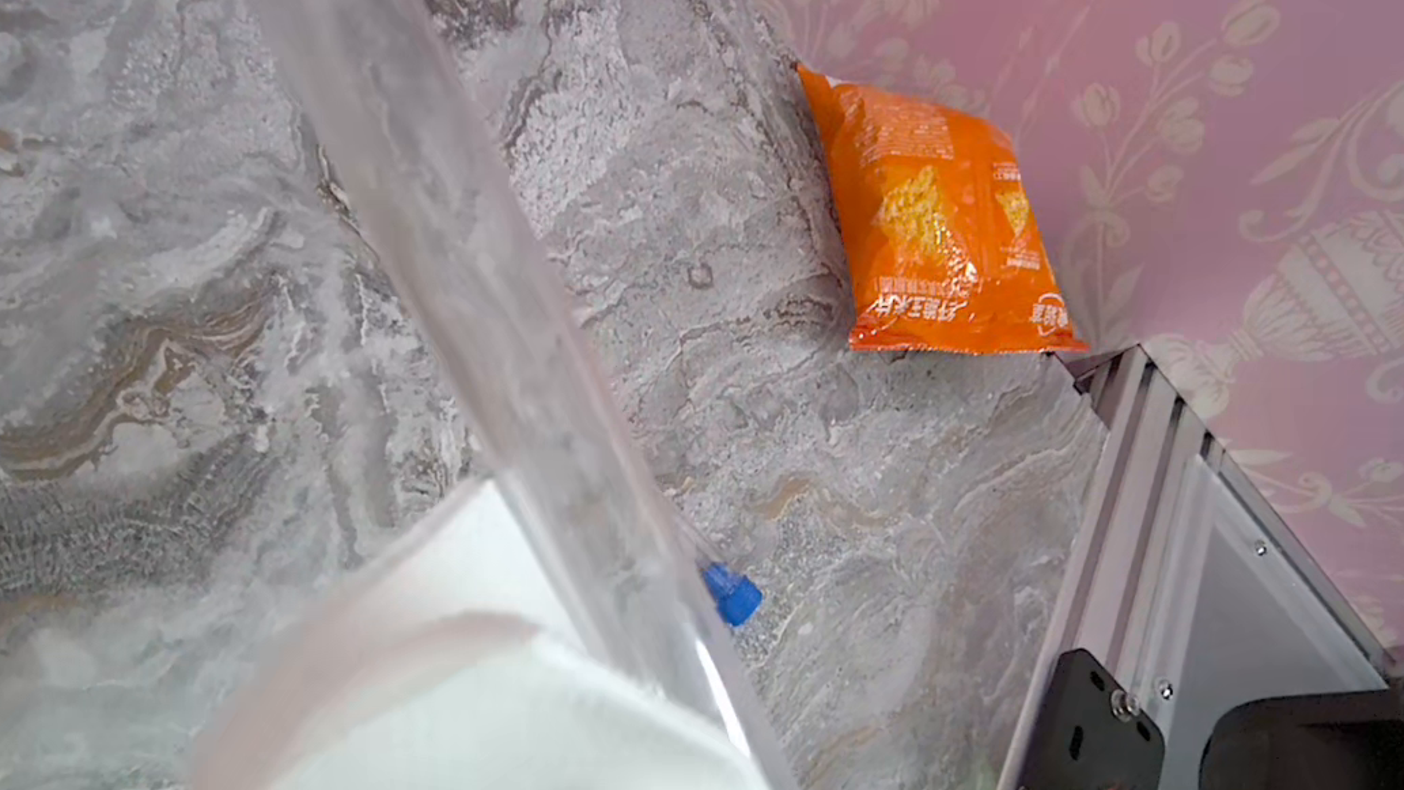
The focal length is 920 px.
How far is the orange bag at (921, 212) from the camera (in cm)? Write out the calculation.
Real size: about 9.0 cm
Endpoints: (839, 228), (1025, 192)
Size in pixels = sqrt((1025 - 839)^2 + (228 - 192)^2) = 189 px
Distance = focal length * real size / size in pixels = 920 * 9.0 / 189 = 43.8 cm
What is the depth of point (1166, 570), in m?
0.500
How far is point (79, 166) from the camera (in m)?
0.258
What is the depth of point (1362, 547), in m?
0.582
